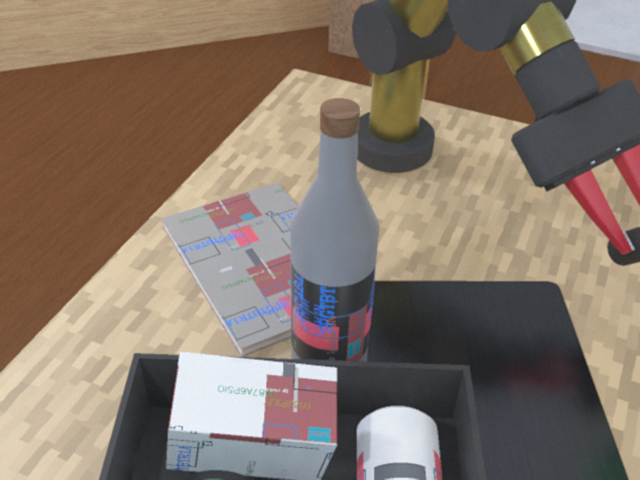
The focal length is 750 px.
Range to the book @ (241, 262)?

85.3 centimeters

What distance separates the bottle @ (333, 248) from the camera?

60.8 centimeters

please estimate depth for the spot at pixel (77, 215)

230.6 centimeters

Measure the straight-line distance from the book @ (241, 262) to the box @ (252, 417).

30.9 centimeters

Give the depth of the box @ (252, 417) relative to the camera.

56.6 centimeters

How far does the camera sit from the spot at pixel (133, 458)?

66.1 centimeters

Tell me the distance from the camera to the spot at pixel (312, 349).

69.4 centimeters

